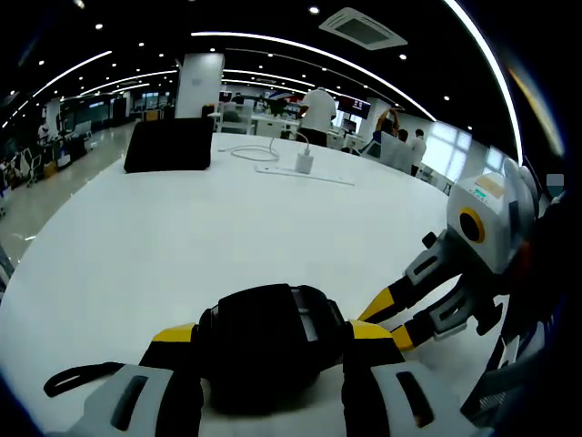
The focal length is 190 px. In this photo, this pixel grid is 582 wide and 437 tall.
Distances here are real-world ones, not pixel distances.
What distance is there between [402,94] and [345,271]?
18.847ft

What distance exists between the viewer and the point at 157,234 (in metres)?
0.216

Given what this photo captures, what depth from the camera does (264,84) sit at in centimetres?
489.6

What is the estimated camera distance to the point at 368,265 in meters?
0.249

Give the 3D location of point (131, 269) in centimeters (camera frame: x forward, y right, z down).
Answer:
(16.3, -16.5, 4.3)

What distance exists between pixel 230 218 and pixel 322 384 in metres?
0.237

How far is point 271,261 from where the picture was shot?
223mm

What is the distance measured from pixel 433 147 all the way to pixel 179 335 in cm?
610.6

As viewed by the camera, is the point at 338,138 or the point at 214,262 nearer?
the point at 214,262

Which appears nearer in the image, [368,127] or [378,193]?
[378,193]

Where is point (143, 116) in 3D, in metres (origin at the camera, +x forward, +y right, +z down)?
(3.638, -3.818, -3.154)

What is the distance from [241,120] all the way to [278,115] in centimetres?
97.9

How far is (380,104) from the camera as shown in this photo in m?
4.754

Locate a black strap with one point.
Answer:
(76,378)

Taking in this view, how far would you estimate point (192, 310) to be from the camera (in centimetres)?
15.0

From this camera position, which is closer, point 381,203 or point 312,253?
point 312,253

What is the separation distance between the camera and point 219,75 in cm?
359.0

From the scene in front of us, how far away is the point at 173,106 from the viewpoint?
12.586 feet
